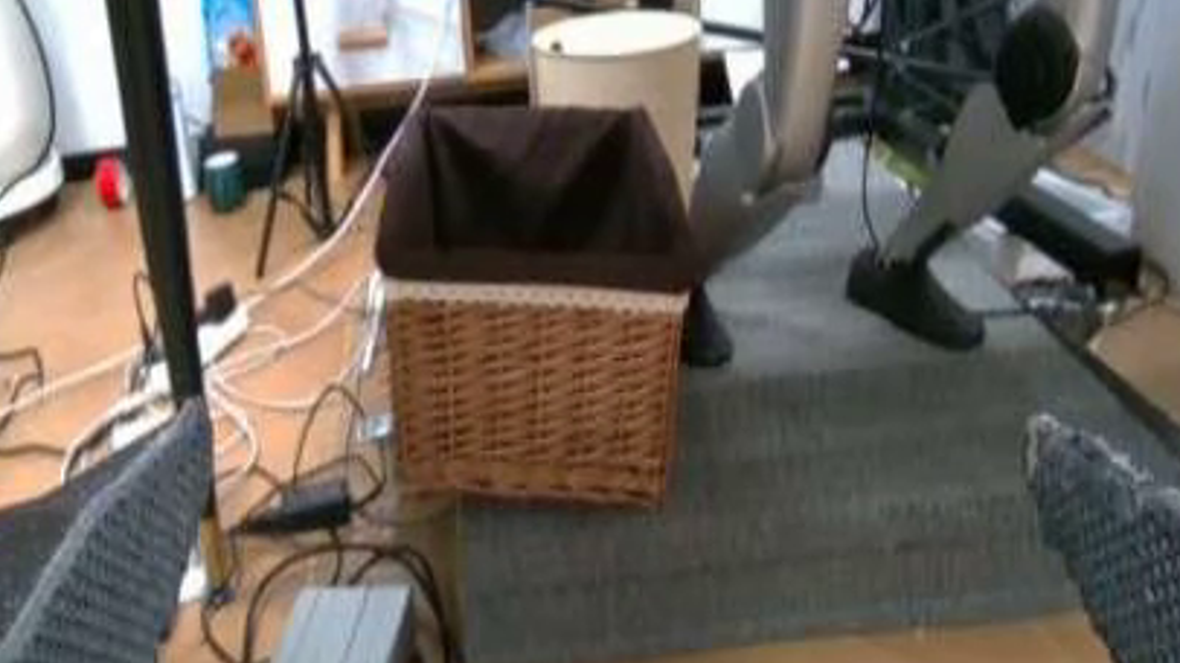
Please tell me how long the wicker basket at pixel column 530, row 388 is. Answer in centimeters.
29 centimeters
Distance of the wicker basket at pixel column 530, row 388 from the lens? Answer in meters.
0.97 meters
